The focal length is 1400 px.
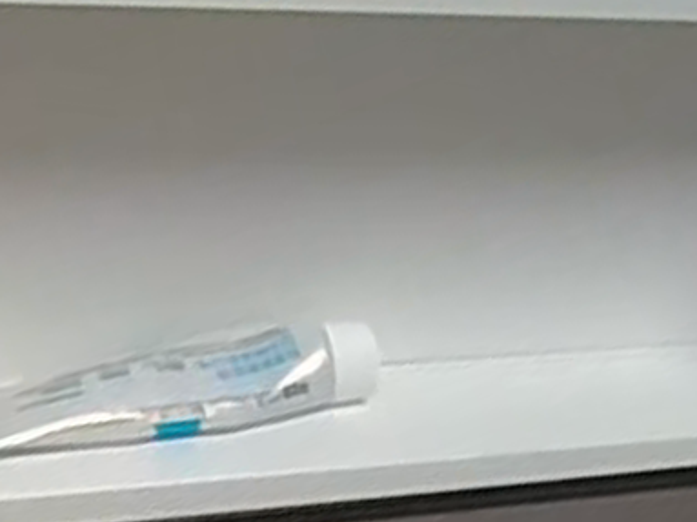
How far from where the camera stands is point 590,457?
57.4 cm

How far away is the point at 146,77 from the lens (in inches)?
30.58

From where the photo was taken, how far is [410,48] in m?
0.740

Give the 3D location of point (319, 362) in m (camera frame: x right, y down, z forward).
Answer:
(-0.012, 0.041, 0.576)

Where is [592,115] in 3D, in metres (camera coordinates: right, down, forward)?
(0.123, -0.073, 0.699)

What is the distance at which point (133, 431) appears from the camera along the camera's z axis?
545 mm

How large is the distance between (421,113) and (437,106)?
0.035 feet

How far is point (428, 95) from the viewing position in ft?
2.455

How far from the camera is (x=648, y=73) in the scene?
664 mm

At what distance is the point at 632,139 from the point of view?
68.8 centimetres

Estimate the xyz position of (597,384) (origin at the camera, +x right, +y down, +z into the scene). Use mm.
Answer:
(131, 64, 742)

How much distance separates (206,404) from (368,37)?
27.0 cm

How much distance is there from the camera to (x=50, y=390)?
1.807ft

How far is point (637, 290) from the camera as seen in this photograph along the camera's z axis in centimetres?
72.3
